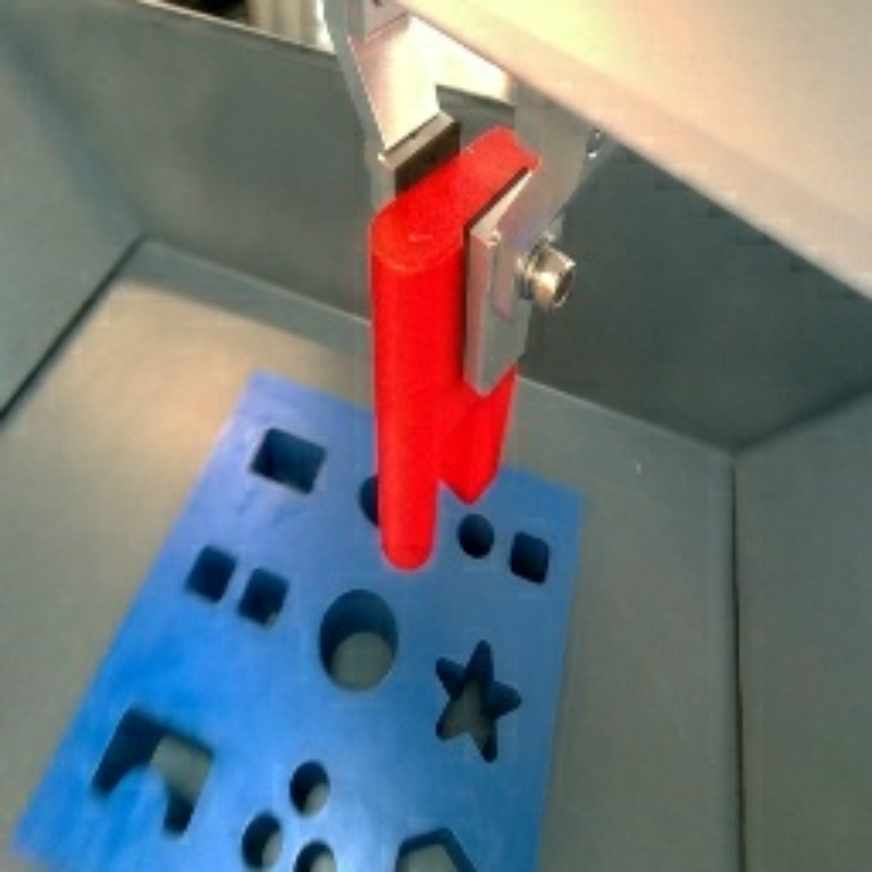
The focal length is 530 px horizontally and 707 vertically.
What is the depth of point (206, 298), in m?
0.463
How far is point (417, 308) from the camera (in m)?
0.122
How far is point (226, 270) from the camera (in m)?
0.480
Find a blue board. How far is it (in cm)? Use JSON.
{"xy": [274, 693], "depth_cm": 27.1}
